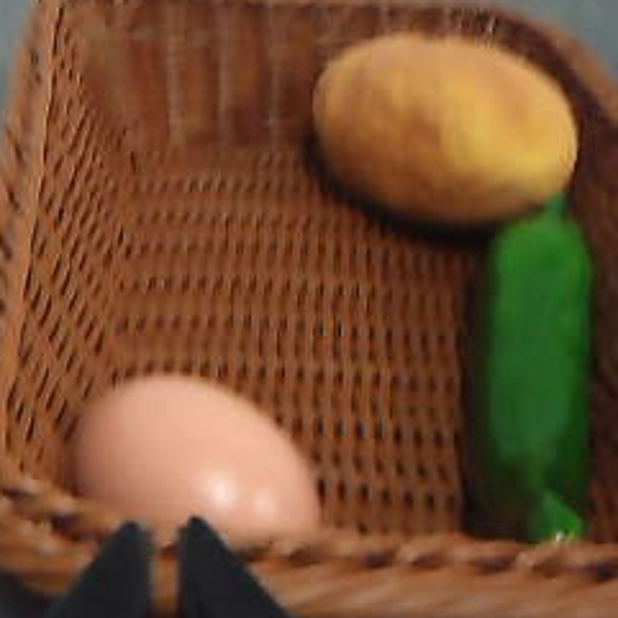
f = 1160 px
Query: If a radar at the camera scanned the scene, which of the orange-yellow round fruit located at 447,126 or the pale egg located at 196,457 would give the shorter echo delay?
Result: The pale egg
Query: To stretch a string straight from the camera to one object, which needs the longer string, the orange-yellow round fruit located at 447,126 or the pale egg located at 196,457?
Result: The orange-yellow round fruit
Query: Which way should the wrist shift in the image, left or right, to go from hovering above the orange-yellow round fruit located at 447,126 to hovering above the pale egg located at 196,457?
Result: Left
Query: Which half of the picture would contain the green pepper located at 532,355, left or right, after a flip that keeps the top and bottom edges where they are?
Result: Left
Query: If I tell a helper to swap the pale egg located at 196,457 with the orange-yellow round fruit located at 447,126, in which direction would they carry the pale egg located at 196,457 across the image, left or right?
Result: Right
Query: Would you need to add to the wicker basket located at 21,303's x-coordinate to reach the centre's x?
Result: Yes
